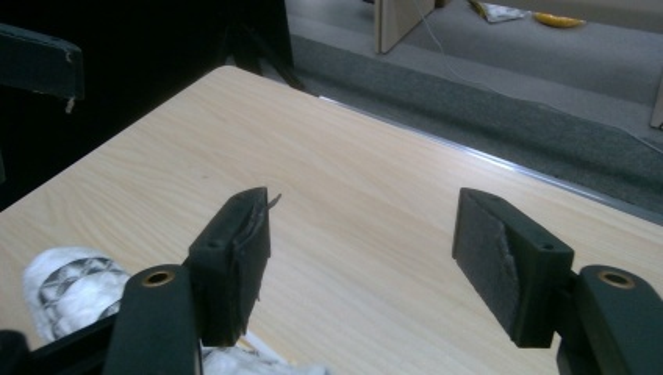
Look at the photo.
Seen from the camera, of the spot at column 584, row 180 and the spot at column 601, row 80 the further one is the spot at column 601, row 80.
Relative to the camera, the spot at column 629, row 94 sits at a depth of 141 centimetres.
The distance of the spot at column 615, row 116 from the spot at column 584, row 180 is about 40 centimetres.
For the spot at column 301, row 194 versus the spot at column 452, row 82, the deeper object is the spot at column 452, row 82.
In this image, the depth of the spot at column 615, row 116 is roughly 134 centimetres.
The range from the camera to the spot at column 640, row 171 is 117 centimetres.
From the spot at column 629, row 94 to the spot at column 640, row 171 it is 45 centimetres.
